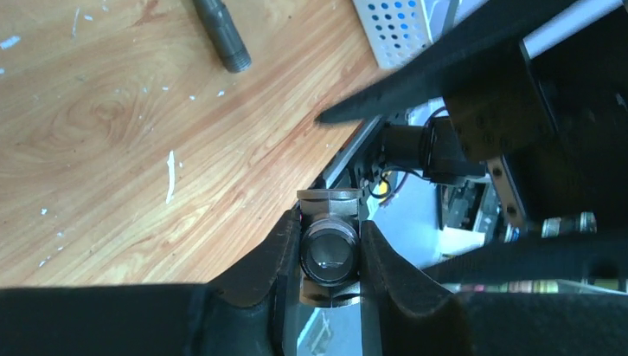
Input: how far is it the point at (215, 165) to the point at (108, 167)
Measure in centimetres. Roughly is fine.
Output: ~8 cm.
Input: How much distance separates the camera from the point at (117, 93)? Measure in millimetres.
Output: ~211 mm.
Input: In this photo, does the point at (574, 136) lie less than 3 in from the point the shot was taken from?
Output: No.
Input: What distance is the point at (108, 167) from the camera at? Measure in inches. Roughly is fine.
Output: ~8 in.
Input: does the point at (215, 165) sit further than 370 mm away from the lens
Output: No.
